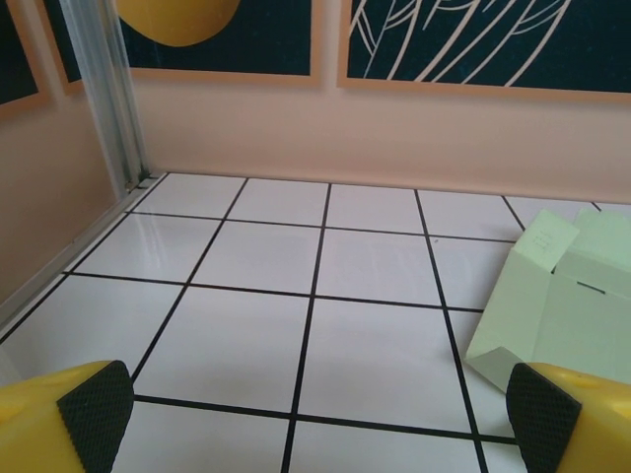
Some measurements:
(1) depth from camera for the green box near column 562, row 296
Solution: 30.5 cm
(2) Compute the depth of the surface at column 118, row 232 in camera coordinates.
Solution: 36.5 cm
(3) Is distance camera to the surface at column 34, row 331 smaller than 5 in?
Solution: no
